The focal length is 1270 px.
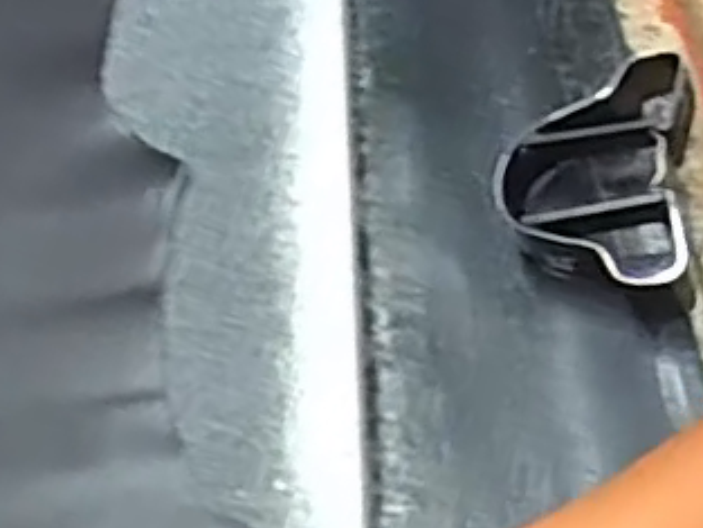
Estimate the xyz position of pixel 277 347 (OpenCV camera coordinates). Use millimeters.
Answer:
(-28, 34, 540)

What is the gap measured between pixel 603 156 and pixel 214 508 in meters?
0.242

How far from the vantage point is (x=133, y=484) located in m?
0.507

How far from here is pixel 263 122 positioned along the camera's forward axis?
2.045 ft

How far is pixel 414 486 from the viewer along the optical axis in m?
0.530

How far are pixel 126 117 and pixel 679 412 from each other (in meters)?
0.296

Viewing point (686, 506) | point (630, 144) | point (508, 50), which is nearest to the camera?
point (686, 506)

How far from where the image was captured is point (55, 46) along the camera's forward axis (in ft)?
2.190

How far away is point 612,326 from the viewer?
55.3 centimetres

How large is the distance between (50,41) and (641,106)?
29.7cm

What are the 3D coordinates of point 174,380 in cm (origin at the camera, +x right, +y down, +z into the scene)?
(-6.8, 4.6, 53.5)

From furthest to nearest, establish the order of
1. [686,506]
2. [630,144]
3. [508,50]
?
1. [508,50]
2. [630,144]
3. [686,506]

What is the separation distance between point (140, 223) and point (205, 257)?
34mm

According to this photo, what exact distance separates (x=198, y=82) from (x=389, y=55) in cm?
10.7

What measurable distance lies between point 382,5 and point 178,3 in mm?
112

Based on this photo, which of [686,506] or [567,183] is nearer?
[686,506]

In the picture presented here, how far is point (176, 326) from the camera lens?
1.806ft

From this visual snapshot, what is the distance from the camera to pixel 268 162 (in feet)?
1.987

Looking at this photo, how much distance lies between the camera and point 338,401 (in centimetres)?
52.2

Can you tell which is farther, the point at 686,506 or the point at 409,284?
the point at 409,284

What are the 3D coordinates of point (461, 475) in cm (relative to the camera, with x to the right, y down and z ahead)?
(4.6, 8.6, 52.9)

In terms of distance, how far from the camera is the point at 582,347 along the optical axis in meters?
0.553
